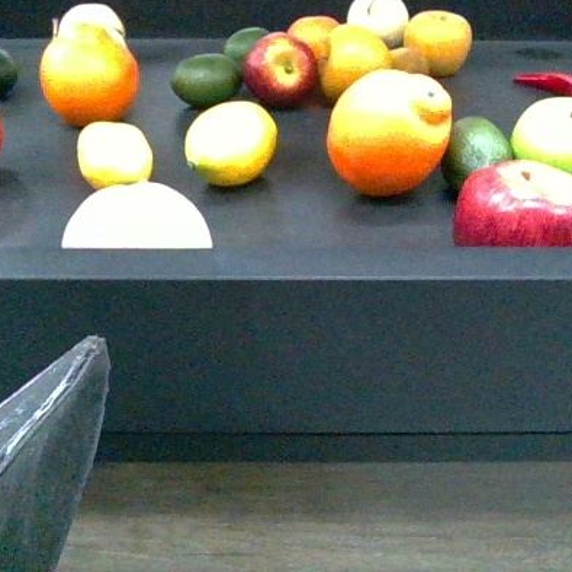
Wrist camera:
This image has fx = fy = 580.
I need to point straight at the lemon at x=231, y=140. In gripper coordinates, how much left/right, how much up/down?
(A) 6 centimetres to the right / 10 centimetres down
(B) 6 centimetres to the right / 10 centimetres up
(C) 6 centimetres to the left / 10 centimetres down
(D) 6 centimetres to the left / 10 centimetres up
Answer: C
